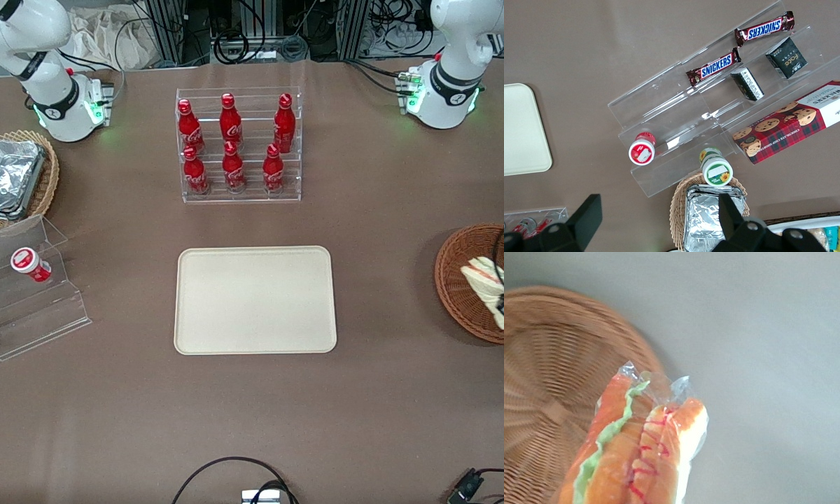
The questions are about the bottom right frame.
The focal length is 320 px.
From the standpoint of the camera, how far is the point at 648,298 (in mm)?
374

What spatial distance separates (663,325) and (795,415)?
0.19m

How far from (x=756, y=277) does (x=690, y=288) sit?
0.07 metres

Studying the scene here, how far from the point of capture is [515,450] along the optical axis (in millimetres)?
408

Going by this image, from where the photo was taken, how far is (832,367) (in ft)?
1.22

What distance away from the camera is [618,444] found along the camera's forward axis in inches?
4.71

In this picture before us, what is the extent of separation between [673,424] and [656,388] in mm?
41

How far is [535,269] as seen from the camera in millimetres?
379

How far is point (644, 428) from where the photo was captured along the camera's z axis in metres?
0.13

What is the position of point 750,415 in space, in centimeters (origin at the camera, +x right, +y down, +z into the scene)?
(9.5, 4.6, 38.8)

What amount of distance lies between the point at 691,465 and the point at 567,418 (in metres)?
0.17

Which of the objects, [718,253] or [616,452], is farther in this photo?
[718,253]

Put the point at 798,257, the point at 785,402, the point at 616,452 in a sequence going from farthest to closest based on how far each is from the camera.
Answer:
1. the point at 785,402
2. the point at 798,257
3. the point at 616,452

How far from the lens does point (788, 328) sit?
0.37 m

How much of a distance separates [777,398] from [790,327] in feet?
0.27

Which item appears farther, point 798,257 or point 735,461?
point 735,461

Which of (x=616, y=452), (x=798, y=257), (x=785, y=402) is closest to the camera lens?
(x=616, y=452)

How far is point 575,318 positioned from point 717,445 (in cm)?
22.8

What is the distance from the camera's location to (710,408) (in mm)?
391

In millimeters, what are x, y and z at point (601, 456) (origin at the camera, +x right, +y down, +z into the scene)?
(-26, 29, 113)

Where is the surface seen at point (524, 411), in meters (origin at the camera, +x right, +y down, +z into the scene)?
(-0.190, 0.043, 0.398)

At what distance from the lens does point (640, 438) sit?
0.12 meters
